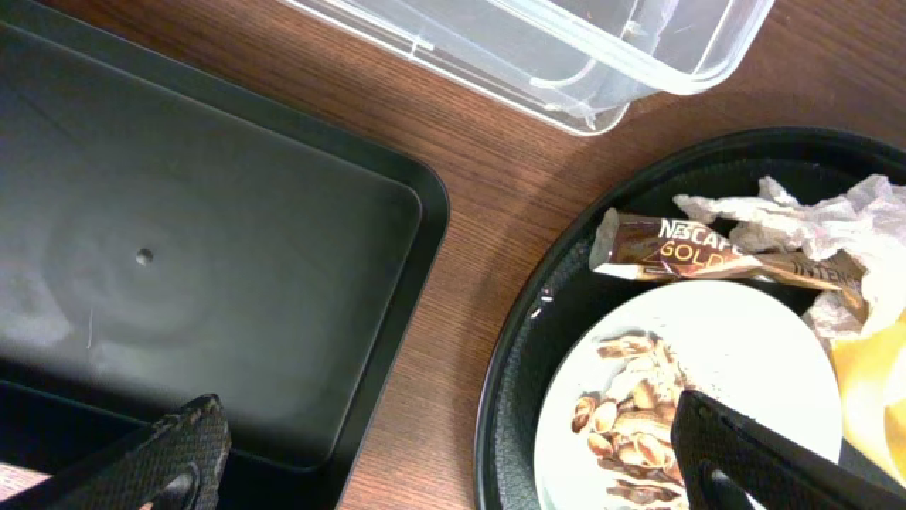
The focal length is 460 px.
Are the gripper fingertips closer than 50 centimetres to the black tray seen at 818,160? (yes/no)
Yes
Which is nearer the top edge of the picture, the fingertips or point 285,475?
The fingertips
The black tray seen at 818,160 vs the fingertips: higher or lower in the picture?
Higher
